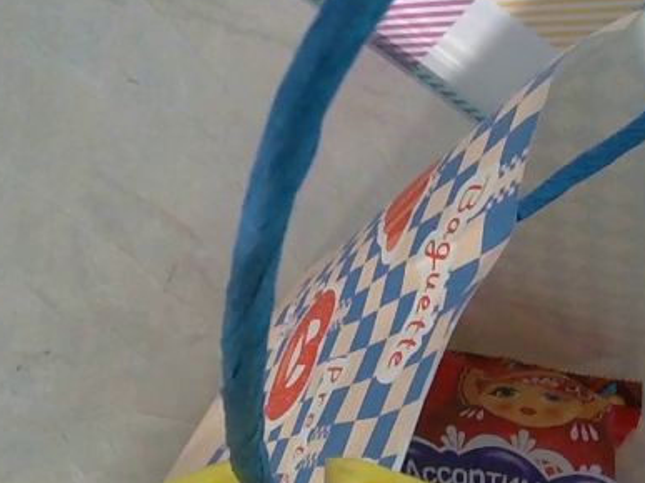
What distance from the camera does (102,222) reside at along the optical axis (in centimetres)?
38.1

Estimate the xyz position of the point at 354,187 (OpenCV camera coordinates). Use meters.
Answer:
(0.022, -0.039, 0.471)

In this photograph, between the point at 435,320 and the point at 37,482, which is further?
the point at 37,482

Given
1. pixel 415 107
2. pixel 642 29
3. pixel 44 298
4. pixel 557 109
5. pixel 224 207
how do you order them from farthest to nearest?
pixel 415 107 → pixel 224 207 → pixel 44 298 → pixel 557 109 → pixel 642 29

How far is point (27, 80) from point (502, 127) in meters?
0.331

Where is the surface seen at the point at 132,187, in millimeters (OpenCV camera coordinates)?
(-117, -33, 398)

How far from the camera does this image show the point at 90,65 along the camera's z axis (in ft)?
1.368

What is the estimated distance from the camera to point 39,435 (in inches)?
12.77

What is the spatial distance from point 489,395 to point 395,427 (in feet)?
0.636

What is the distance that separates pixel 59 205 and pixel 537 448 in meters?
0.284

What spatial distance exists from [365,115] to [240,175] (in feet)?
0.400

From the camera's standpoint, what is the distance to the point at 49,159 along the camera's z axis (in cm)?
38.2

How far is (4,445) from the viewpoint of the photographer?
31.6 centimetres

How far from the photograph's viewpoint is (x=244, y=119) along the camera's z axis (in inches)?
17.83

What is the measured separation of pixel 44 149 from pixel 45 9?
0.344 feet

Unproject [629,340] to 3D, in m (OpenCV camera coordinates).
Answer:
(0.150, 0.049, 0.327)

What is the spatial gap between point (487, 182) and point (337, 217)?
30.1 cm

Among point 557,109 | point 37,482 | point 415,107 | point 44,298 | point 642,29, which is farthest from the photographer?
point 415,107

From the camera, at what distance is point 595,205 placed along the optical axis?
0.255 meters

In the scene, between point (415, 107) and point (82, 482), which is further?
point (415, 107)

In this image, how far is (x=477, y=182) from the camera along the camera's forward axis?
0.160 metres

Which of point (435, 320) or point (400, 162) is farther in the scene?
point (400, 162)

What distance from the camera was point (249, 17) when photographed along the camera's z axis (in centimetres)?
49.0
